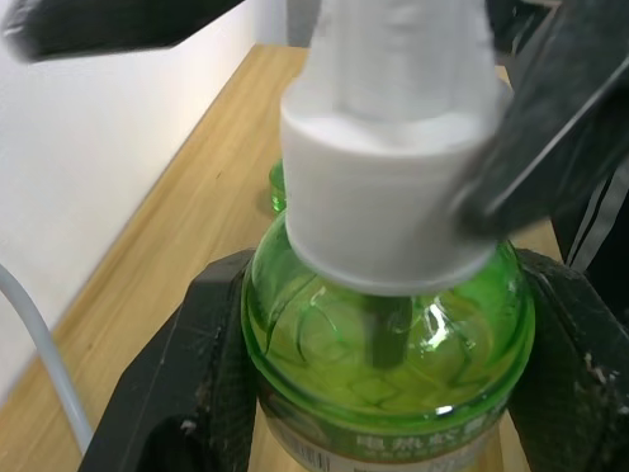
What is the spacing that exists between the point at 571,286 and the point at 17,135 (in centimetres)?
26.9

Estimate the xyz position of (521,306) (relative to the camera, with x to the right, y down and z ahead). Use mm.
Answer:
(29, 10, 68)

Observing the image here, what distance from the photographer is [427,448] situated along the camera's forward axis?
6.6 centimetres

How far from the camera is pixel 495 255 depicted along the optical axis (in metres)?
0.068

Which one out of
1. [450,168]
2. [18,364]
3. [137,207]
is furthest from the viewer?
[137,207]

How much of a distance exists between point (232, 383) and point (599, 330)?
4.9 cm

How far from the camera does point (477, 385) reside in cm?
6.5

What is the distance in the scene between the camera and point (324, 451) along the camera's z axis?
2.73 inches

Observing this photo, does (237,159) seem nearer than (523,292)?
No

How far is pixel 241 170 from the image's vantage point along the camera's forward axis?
16.05 inches

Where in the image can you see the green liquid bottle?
[386,353]

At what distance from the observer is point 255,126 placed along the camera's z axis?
462mm

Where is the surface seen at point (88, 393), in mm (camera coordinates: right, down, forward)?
(-114, 79, 256)

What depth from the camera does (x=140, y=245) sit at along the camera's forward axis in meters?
0.341

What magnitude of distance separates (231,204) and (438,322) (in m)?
0.322

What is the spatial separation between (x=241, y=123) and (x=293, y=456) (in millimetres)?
418

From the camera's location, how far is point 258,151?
16.89 inches

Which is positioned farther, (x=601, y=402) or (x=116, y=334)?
(x=116, y=334)
